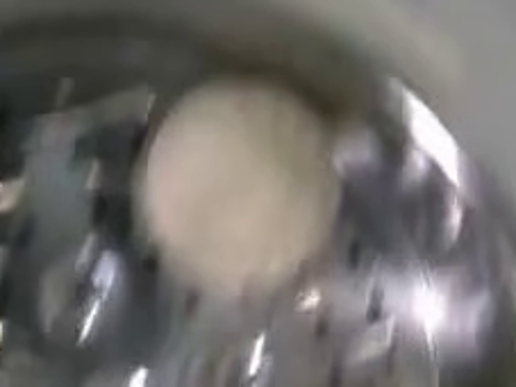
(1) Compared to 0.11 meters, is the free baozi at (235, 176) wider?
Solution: No
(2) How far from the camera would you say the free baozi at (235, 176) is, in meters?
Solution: 0.266 meters
